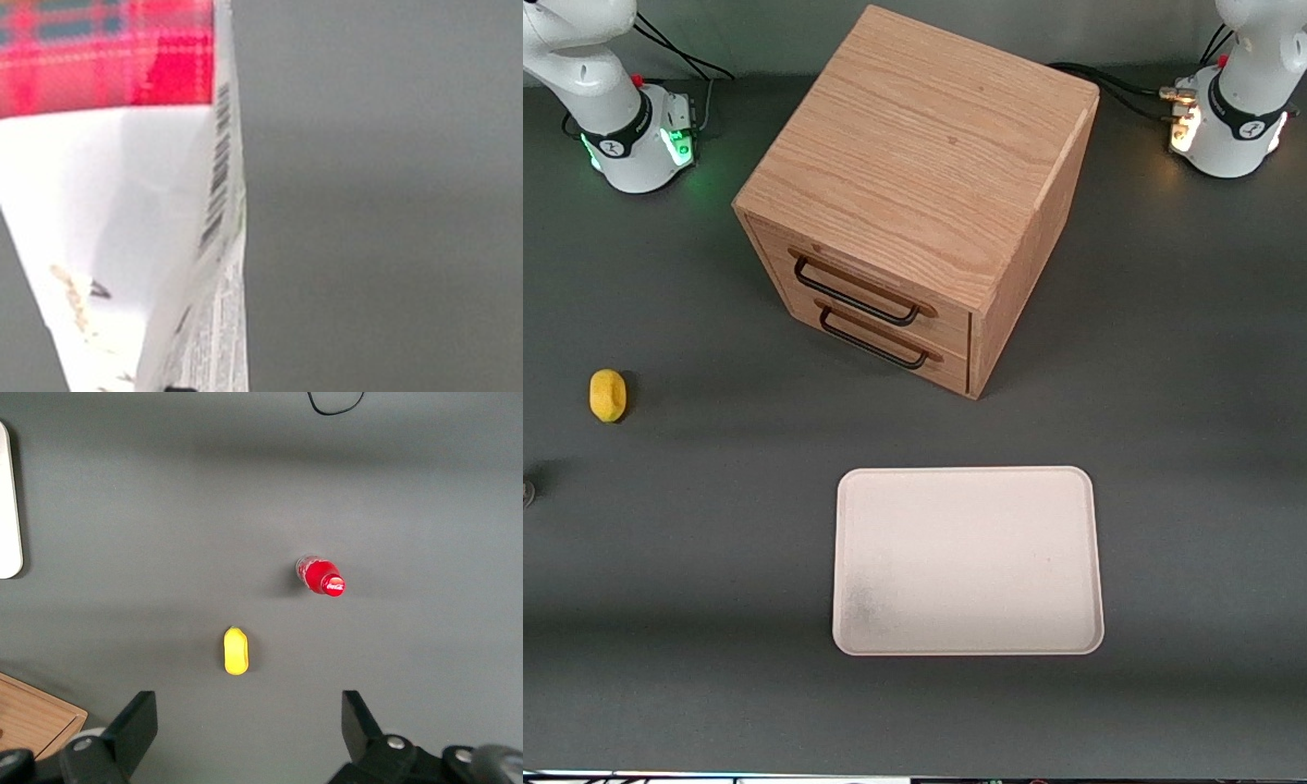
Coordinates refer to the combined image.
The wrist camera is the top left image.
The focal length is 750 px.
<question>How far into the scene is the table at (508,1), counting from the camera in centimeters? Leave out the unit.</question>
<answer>57.5</answer>
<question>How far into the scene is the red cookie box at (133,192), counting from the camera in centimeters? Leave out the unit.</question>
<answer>10.9</answer>
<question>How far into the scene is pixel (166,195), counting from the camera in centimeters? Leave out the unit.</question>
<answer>11.0</answer>
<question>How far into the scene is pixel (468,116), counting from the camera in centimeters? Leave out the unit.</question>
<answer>59.3</answer>
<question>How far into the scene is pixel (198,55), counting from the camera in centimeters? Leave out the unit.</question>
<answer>10.7</answer>
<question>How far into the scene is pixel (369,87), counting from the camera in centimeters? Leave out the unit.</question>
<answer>58.4</answer>
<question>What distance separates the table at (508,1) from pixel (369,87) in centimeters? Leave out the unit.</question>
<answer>12.1</answer>
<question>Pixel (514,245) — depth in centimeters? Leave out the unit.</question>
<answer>61.8</answer>
